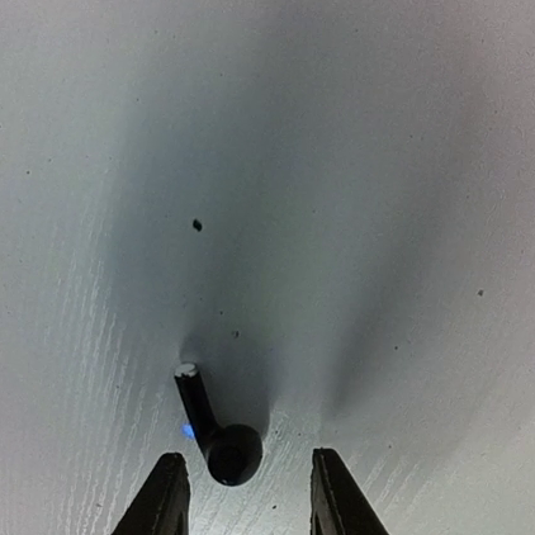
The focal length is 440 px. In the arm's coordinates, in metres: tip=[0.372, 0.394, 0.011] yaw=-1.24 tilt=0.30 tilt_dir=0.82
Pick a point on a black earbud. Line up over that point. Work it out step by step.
Black earbud: pixel (231, 448)
Where the gripper would land: (250, 467)
Error right in the image ≈ -0.005 m
Error up in the image ≈ 0.005 m
Image right, in the arm's axes = (cos(yaw), sin(yaw)) = (cos(-1.24), sin(-1.24)) = (0.325, -0.946)
Image up, in the arm's axes = (-sin(yaw), cos(yaw)) = (0.946, 0.325)
Move = error right * image right + error up * image up = -0.005 * (0.325, -0.946) + 0.005 * (0.946, 0.325) = (0.003, 0.006) m
New position = tip + move = (0.372, 0.394) + (0.003, 0.006) = (0.375, 0.400) m
Length of the move = sqrt(0.003^2 + 0.006^2) = 0.007 m
Already lined up (within 0.02 m)? 0.007 < 0.02, so yes
